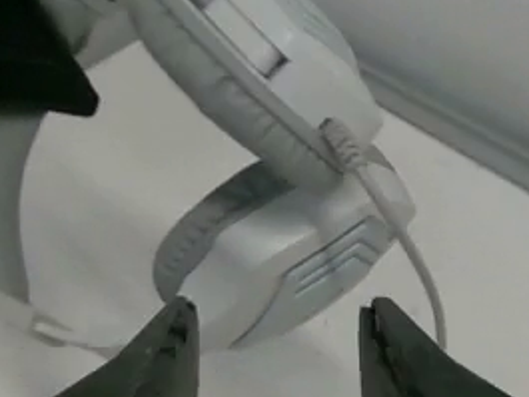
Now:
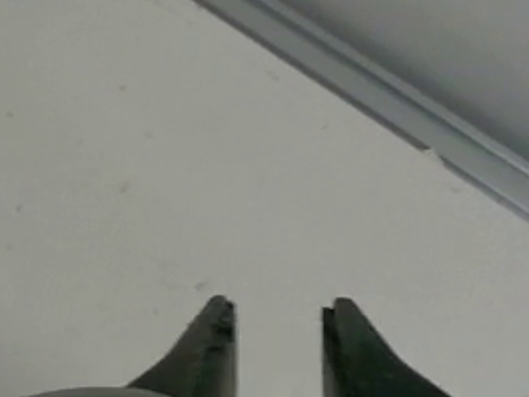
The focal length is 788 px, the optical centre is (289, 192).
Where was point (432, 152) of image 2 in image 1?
out of view
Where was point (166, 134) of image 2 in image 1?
[451, 269]
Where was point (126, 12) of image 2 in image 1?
[415, 171]
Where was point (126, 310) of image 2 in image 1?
out of view
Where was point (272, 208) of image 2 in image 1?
out of view
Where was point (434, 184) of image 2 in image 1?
out of view
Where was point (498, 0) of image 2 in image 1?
out of view
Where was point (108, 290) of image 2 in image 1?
hidden
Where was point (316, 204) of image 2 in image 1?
out of view
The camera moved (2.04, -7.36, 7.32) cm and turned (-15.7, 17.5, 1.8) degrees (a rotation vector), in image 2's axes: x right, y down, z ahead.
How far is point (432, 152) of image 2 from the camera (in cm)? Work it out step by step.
Match in image 1: out of view, so can't triangulate
Estimated depth ≈ 59.1 cm
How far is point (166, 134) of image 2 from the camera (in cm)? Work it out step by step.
Match in image 1: (451, 269)
Lens distortion: small
With the camera's turn undone = (451, 269) rotated by (15.7, -17.5, -1.8) degrees = (206, 49)
Parallax in y = 49 − 134 = -85 px
Pixels from centre = 49 − 192 = -143 px
Depth = (focal length × move down − pixels from centre × move ahead) / parallax = (788 × (-7.36) − (-143) × 7.32) / (-85) = (-5799.68 − (-1046.76)) / (-85) = -4752.92 / (-85) = 55.9 cm
